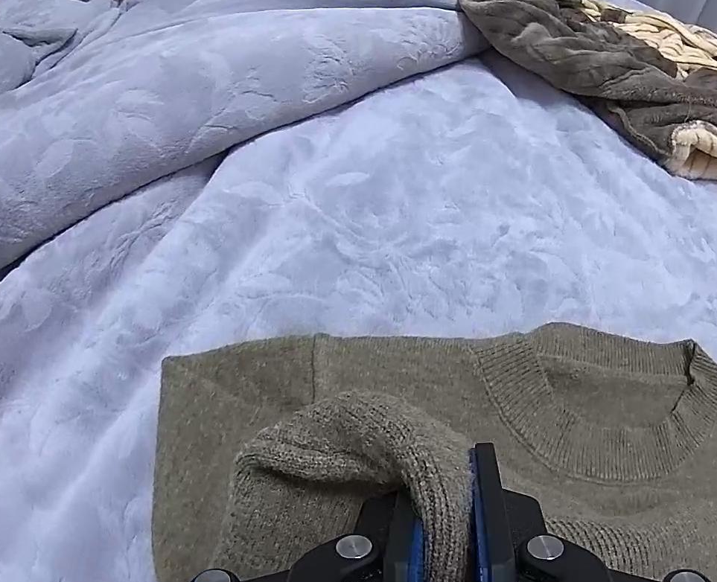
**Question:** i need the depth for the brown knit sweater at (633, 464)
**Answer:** The camera is separated from the brown knit sweater at (633, 464) by 20.0 cm.

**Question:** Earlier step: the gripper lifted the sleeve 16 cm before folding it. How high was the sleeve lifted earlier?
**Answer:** The sleeve was lifted 16 cm.

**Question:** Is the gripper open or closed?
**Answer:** The gripper is mostly closed, with fabric pinched between its jaws.

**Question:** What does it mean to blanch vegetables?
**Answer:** Boil briefly, then cool in ice water

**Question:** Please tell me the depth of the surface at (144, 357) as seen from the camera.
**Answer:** The z-distance from the camera to the surface at (144, 357) is 22.8 cm.

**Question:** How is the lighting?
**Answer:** Bright and fairly even

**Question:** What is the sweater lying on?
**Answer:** The sweater is lying on a pale lavender blanket.

